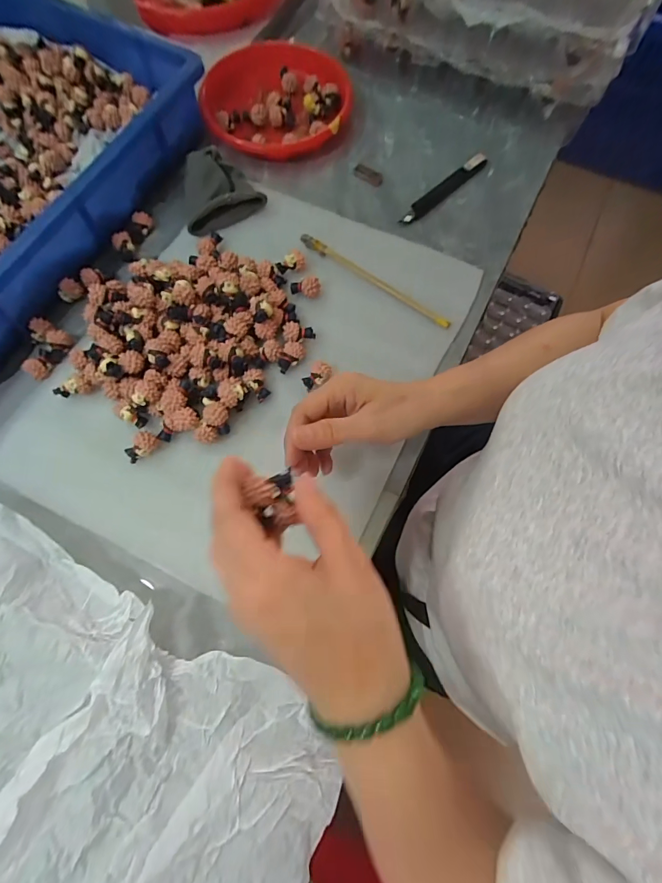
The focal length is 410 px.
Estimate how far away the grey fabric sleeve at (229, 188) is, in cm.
44.4
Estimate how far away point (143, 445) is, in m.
0.35
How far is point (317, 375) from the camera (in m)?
0.38
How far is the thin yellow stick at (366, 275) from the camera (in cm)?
42.5
